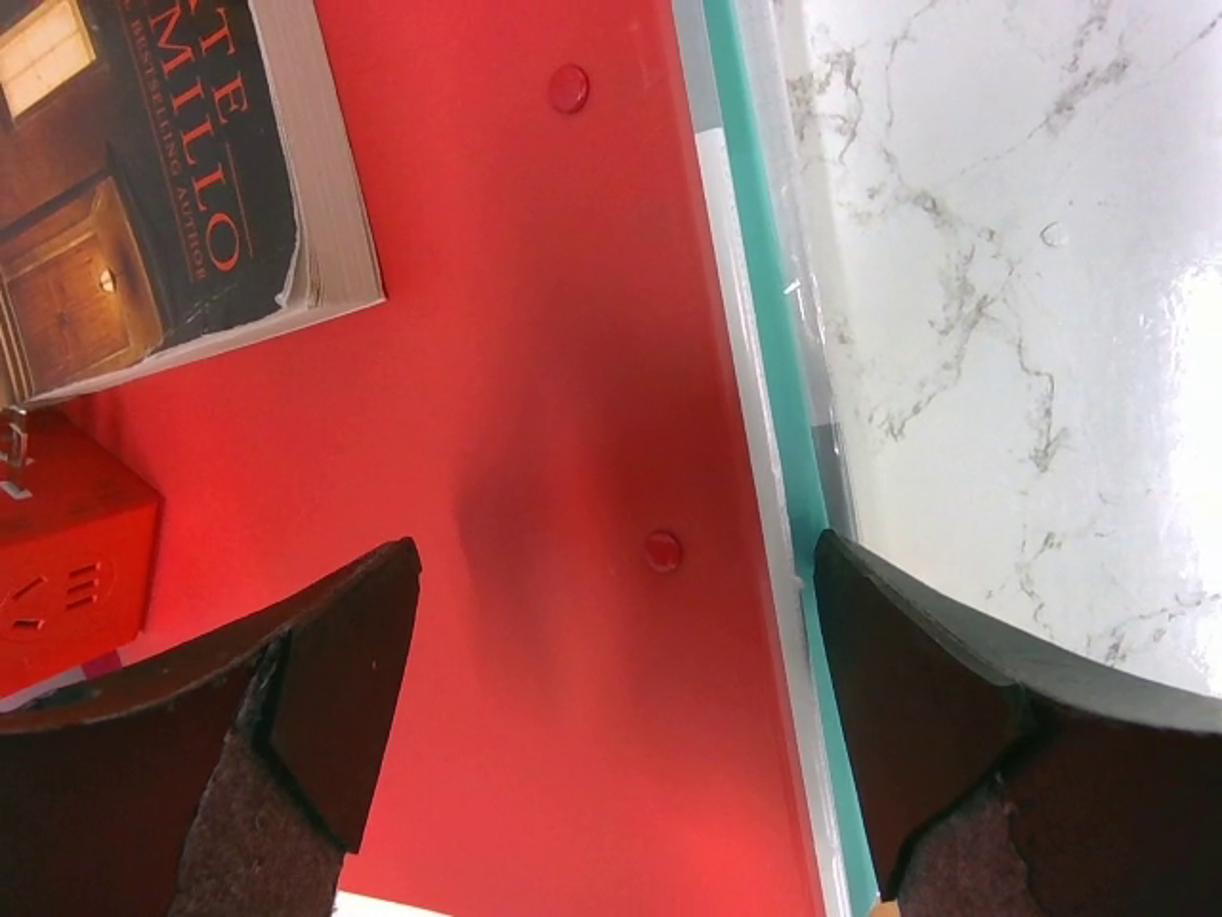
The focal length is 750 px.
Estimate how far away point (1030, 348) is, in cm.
15.9
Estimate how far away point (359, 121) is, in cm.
15.8
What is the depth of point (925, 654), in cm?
9.5
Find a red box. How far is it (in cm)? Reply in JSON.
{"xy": [79, 524], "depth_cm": 20.9}
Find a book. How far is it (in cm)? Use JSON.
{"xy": [184, 224], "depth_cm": 16.6}
